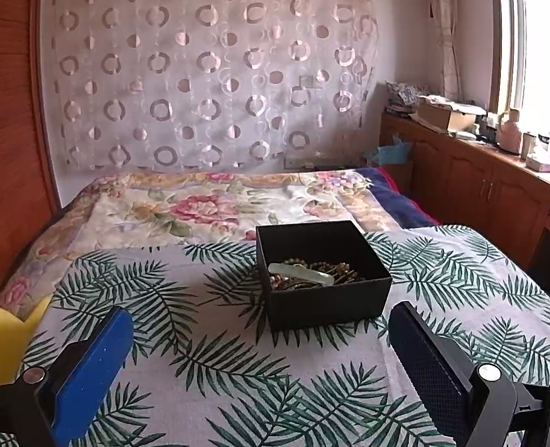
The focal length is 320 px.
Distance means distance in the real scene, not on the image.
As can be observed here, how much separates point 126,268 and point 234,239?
0.61 meters

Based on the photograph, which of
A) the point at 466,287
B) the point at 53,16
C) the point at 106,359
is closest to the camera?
the point at 106,359

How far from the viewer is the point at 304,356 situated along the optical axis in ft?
0.95

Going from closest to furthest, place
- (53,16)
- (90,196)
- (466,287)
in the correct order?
1. (466,287)
2. (90,196)
3. (53,16)

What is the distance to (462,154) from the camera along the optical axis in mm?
1498

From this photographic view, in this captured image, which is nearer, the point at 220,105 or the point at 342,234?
the point at 342,234

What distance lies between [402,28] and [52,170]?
8.077ft

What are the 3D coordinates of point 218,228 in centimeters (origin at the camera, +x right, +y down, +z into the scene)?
(-19.0, 1.8, 105.9)

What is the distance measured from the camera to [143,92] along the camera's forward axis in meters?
1.84

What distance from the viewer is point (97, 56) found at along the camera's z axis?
5.409 feet

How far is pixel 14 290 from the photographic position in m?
0.62

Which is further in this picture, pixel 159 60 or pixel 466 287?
pixel 159 60

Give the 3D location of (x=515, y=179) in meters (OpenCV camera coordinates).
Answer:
(1.116, -0.193, 1.155)

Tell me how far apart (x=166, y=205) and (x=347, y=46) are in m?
1.67

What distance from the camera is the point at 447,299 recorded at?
359 millimetres

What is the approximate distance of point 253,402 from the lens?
9.54 inches

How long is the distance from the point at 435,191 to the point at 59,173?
2553mm

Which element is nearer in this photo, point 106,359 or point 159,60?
point 106,359

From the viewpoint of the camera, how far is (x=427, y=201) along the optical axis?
1.83 metres

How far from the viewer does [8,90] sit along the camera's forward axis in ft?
2.37

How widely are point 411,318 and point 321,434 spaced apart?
0.18 meters

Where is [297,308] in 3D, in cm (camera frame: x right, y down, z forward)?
(2.2, 8.4, 30.6)

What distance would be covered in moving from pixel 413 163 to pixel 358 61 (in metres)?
0.82
